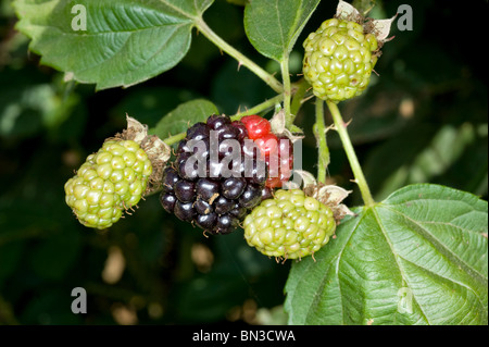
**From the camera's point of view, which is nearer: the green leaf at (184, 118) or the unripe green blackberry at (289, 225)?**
Of the green leaf at (184, 118) and the unripe green blackberry at (289, 225), nearest the camera position is the unripe green blackberry.

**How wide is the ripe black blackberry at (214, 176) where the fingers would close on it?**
A gripper closing on the ripe black blackberry at (214, 176) needs an opening of about 19 mm.

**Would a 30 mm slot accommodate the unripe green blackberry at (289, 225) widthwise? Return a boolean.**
true

